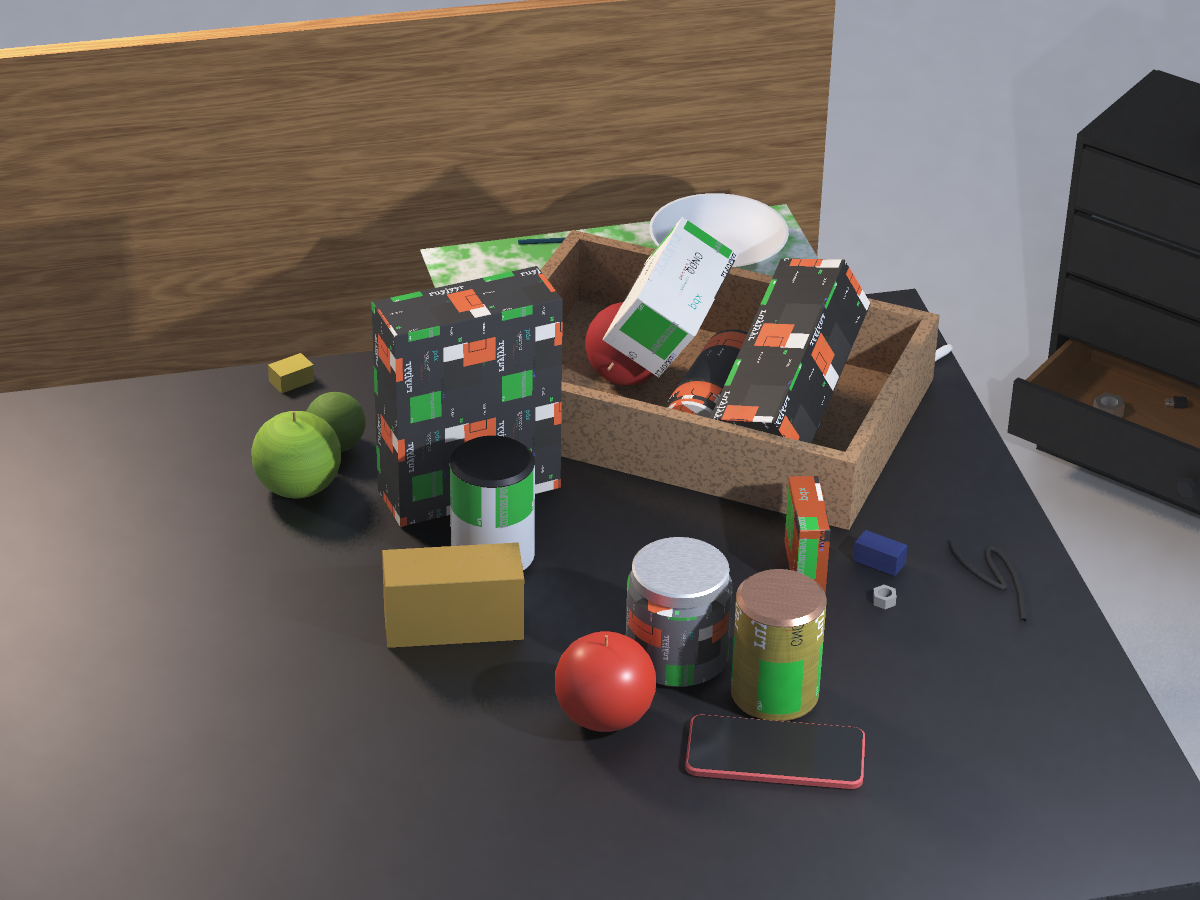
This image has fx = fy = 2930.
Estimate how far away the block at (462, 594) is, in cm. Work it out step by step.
True span ≈ 11.8 cm
Edges: (384, 598), (523, 591)
Span in pixels = √((523 − 384)² + (598 − 591)²) = 139 px
Depth = focal length × true span ÷ span in pixels = 2930 × 11.8 ÷ 139 = 248.7 cm
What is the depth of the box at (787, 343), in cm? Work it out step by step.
True span ≈ 9.3 cm
Edges: (750, 327), (843, 367)
Span in pixels = √((843 − 750)² + (367 − 327)²) = 101 px
Depth = focal length × true span ÷ span in pixels = 2930 × 9.3 ÷ 101 = 269.8 cm
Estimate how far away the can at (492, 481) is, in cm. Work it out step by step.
True span ≈ 9.5 cm
Edges: (492, 435), (492, 543)
Span in pixels = 543 − 435 = 108 px
Depth = focal length × true span ÷ span in pixels = 2930 × 9.5 ÷ 108 = 257.7 cm
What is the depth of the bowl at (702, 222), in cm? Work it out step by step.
True span ≈ 13.6 cm
Edges: (658, 210), (784, 244)
Span in pixels = √((784 − 658)² + (244 − 210)²) = 131 px
Depth = focal length × true span ÷ span in pixels = 2930 × 13.6 ÷ 131 = 304.2 cm
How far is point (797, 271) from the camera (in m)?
2.72
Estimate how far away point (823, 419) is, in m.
2.78
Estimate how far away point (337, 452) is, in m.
2.65
